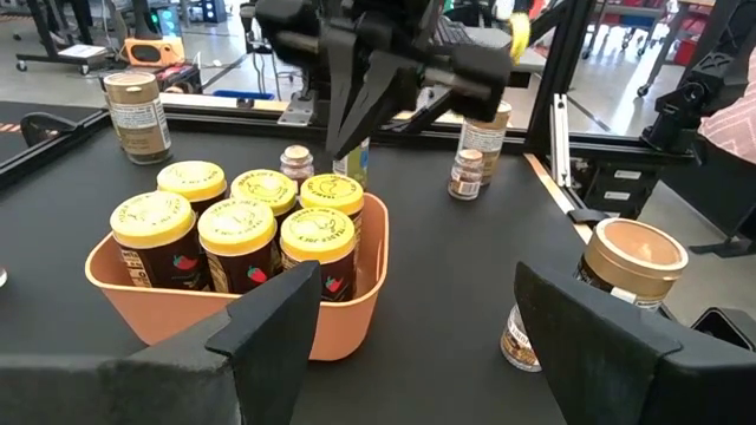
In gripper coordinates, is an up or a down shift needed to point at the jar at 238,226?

down

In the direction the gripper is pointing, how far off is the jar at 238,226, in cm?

13.5

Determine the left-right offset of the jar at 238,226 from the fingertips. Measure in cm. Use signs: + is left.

+10.4

